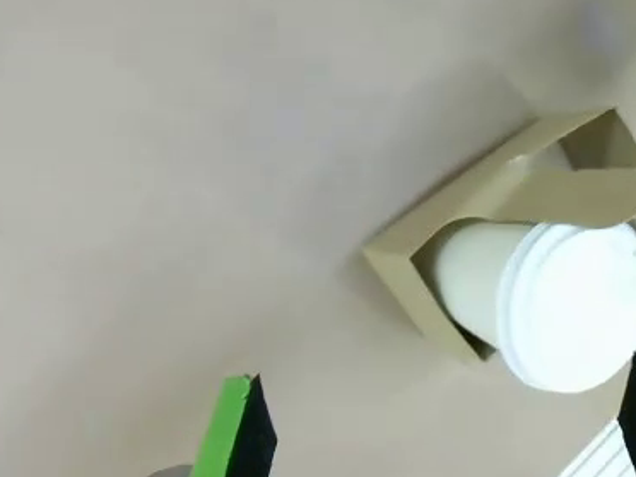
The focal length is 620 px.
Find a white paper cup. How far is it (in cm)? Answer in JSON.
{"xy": [563, 296], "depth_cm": 27.1}
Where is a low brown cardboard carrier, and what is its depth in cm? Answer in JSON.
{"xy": [612, 188], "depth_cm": 27.6}
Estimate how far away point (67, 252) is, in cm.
35.5
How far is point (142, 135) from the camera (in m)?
0.372
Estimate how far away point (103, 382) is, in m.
0.362
